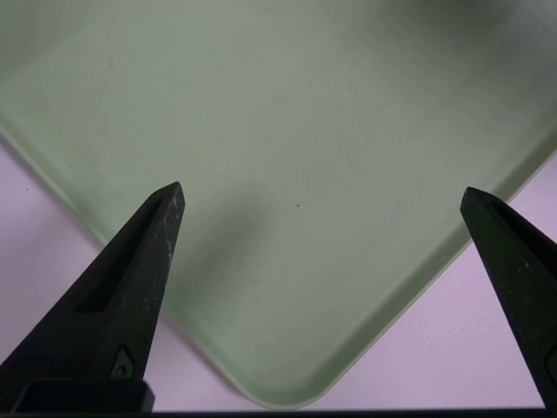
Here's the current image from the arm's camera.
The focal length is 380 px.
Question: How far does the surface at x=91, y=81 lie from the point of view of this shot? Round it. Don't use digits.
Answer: nineteen centimetres

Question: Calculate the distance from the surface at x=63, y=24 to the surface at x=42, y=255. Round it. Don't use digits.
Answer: twelve centimetres

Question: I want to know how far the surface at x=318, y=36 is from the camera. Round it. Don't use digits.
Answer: twenty-two centimetres

